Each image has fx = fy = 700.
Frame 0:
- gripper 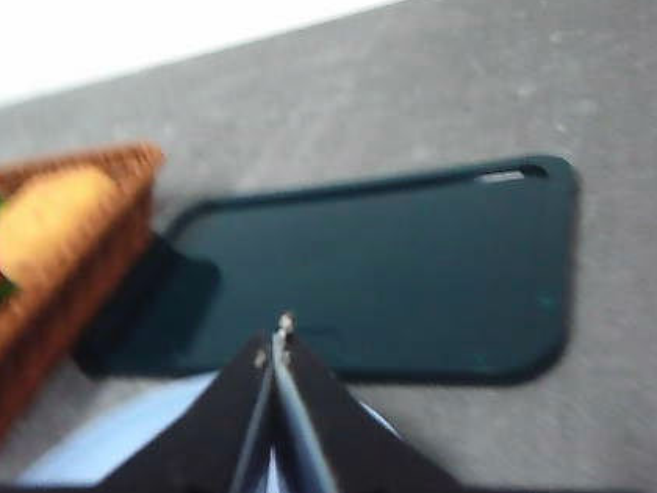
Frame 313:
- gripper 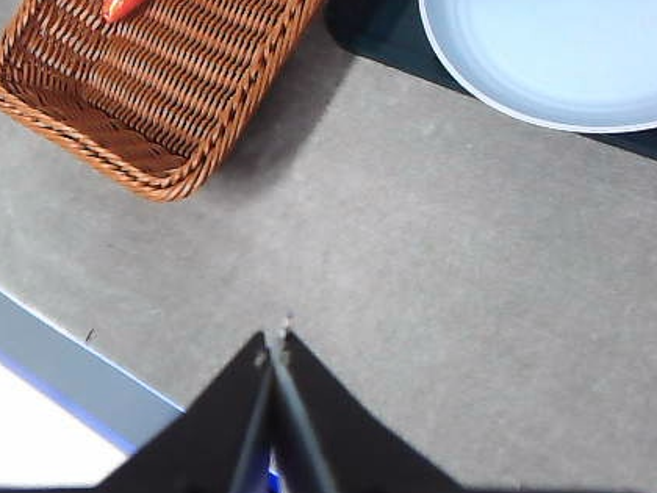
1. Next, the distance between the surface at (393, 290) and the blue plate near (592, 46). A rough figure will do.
about 170 mm
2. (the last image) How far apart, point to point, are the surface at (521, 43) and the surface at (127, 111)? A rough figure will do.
about 252 mm
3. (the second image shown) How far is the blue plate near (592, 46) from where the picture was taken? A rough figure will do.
about 390 mm
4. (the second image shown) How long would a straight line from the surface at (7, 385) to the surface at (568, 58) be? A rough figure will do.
about 398 mm
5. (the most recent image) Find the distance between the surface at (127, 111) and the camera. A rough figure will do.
about 464 mm
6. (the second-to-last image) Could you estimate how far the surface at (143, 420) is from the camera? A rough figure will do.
about 316 mm
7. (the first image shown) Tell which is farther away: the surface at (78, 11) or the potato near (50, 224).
the surface at (78, 11)
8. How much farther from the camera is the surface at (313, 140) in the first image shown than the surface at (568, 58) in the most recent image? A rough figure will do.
144 mm
